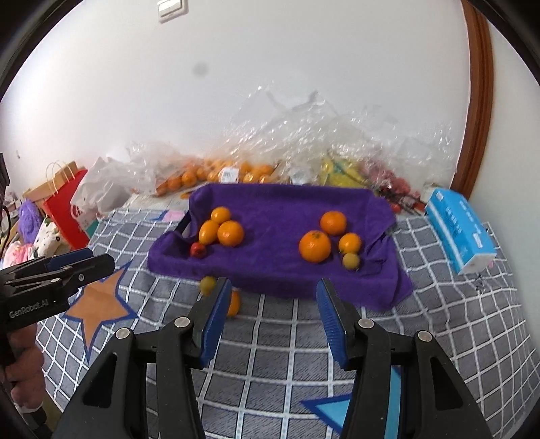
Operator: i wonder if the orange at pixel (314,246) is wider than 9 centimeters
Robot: nope
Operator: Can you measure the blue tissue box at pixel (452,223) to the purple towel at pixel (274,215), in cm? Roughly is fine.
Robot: 32 centimeters
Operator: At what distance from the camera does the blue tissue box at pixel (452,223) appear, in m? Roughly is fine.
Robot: 0.25 meters
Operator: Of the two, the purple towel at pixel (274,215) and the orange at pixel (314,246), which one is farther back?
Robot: the purple towel
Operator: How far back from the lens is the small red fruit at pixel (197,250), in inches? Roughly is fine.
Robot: 12 inches
